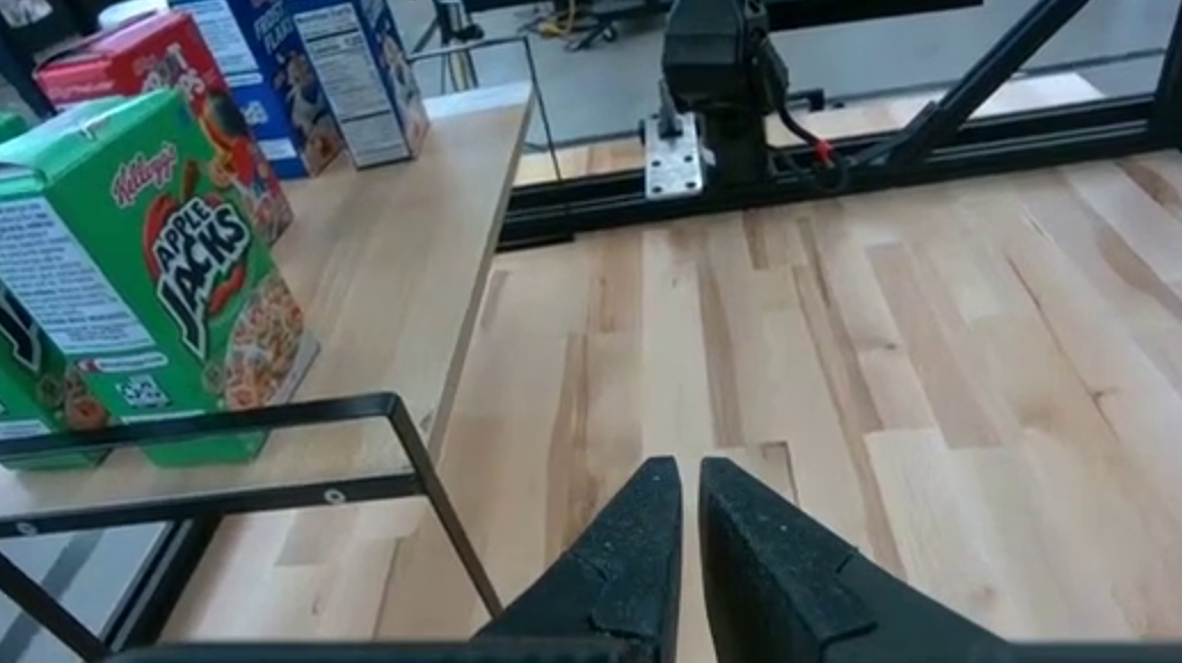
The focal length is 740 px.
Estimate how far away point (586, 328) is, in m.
0.561
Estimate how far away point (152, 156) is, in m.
0.247
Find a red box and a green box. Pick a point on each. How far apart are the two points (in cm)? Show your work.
Red box: pixel (145, 56), depth ≈ 34.4 cm
Green box: pixel (90, 206), depth ≈ 22.2 cm
Difference across the image ≈ 11.5 cm
Depth difference = 34.4 − 22.2 = 12.2 cm
Total distance = √(difference across the image² + depth difference²) = √(11.5² + 12.2²) = 16.8 cm
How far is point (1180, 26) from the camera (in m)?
0.565
